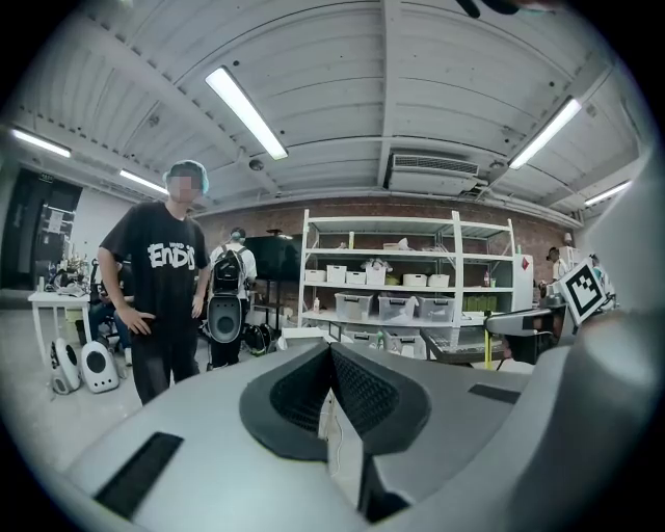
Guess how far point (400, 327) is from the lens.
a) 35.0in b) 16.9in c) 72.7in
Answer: c
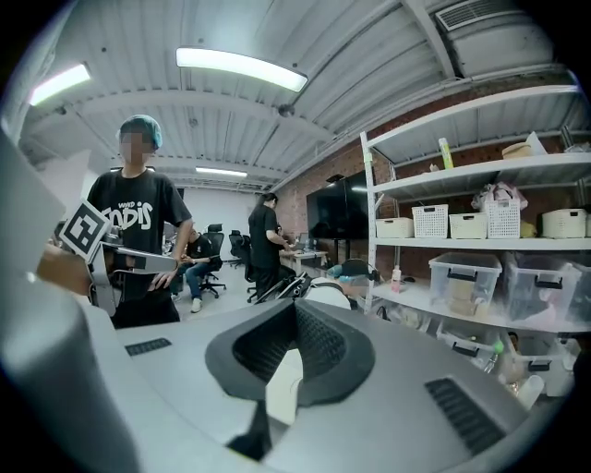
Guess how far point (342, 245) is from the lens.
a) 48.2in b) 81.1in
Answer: b
